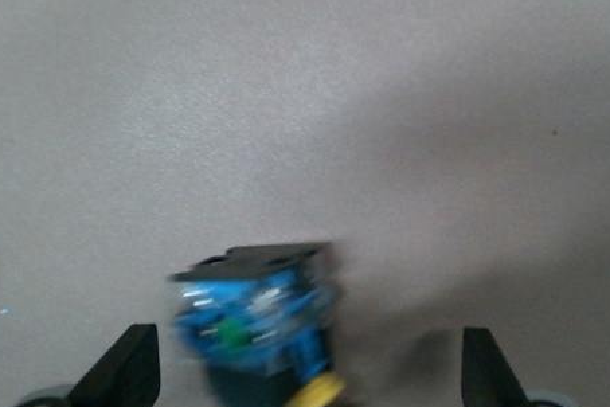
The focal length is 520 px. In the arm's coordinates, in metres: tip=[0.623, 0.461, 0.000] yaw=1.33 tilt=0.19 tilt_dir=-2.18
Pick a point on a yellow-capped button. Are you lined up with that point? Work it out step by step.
Yellow-capped button: at (313, 396)
Spot straight below the gripper: (315, 339)
Gap right in the picture ~ 0.004 m
Gap up in the picture ~ -0.008 m
Picture right, in the arm's axes = (cos(yaw), sin(yaw)) = (cos(1.33), sin(1.33)) = (0.238, 0.971)
Picture up, in the arm's axes = (-sin(yaw), cos(yaw)) = (-0.971, 0.238)
Move = gap right * picture right + gap up * picture up = 0.004 * (0.238, 0.971) + (-0.008) * (-0.971, 0.238) = (0.009, 0.002) m
Goal = tip + move = (0.623, 0.461) + (0.009, 0.002) = (0.632, 0.463) m
Length of the move = sqrt(0.009**2 + 0.002**2) = 0.009 m
Lined up (within 0.02 m)? 0.009 < 0.02, so yes
